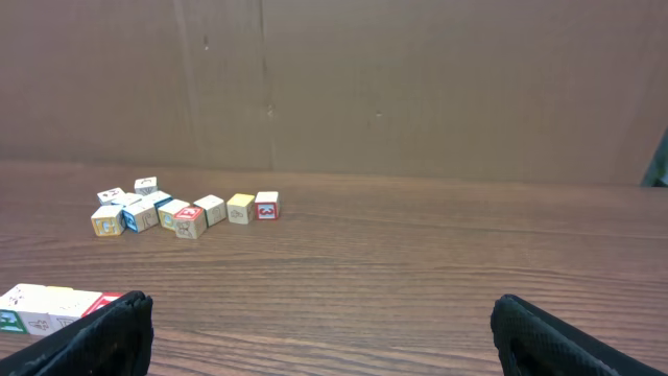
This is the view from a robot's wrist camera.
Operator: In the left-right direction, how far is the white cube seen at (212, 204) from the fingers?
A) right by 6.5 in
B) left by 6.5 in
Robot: B
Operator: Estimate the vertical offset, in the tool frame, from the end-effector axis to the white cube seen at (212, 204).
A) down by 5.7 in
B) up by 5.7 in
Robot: A
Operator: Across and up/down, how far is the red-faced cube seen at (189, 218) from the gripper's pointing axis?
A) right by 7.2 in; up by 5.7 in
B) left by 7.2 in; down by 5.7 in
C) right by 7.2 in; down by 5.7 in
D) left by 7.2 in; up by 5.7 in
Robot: B
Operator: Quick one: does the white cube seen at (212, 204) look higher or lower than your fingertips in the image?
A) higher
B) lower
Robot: A
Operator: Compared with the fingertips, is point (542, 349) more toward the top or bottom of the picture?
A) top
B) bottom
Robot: B
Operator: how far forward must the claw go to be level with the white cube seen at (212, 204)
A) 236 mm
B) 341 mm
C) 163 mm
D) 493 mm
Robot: B
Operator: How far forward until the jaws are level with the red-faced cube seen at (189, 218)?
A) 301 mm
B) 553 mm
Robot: A
